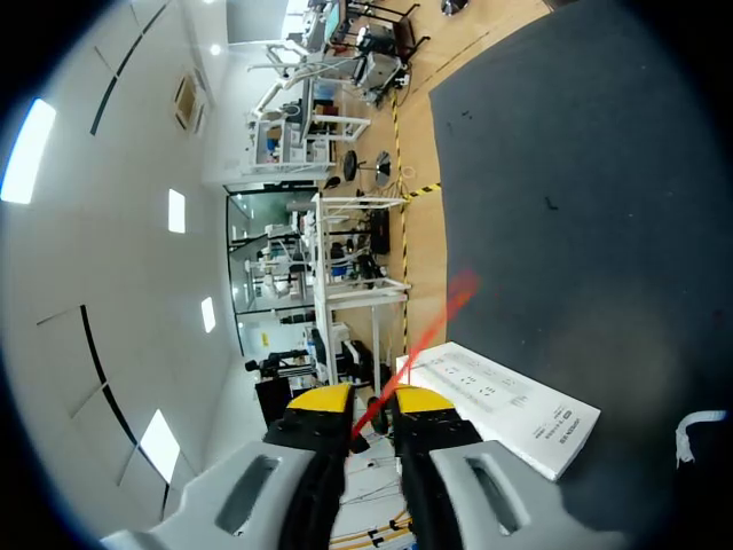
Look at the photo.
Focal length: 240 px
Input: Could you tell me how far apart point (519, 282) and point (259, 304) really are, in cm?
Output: Approximately 598.1 cm.
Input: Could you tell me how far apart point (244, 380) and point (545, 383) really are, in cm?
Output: Approximately 531.3 cm.
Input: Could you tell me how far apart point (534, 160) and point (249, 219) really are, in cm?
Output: Approximately 611.4 cm.
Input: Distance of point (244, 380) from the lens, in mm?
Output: Approximately 4220 mm.
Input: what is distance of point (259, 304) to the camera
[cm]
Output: Approximately 543.1 cm.
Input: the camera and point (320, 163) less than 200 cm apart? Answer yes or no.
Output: No.
